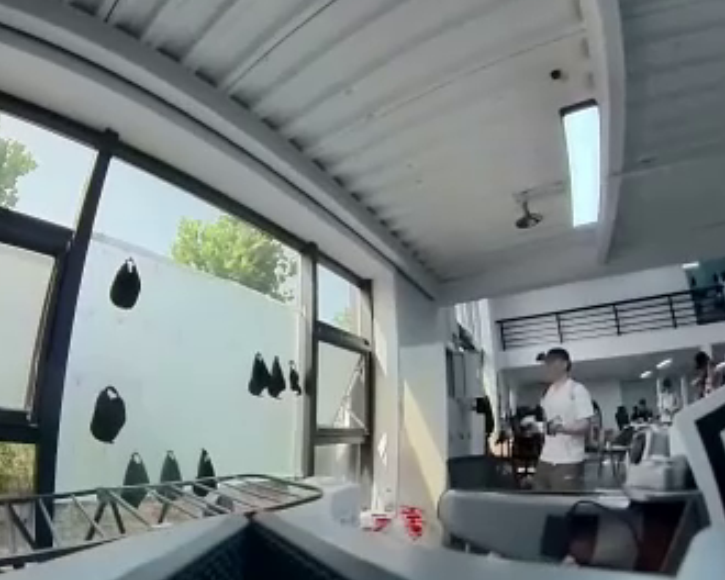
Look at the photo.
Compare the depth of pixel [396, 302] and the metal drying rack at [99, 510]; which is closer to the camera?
The metal drying rack at [99, 510].

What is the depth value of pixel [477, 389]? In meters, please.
2.92 m.

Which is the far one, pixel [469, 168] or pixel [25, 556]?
Pixel [469, 168].

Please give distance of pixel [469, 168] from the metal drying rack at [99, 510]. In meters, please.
2.78 m.

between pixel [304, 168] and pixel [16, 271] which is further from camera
Pixel [304, 168].

